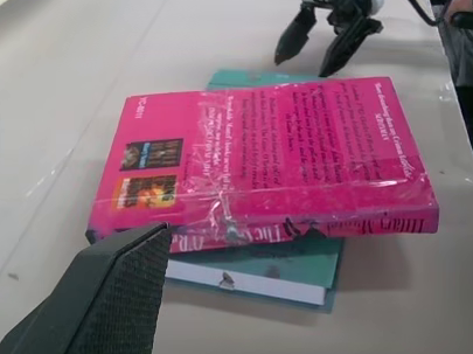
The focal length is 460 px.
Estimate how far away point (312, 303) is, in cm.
28.6
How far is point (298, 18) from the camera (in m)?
0.48
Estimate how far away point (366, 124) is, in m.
0.34
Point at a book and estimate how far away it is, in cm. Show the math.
Location: (263, 164)
Endpoints: (102, 178), (417, 153)
Span in the image = √((417 − 102)² + (178 − 153)²) = 316 px
True span ≈ 21.5 cm
Distance = focal length × true span / span in the image = 460 × 21.5 / 316 = 31.3 cm
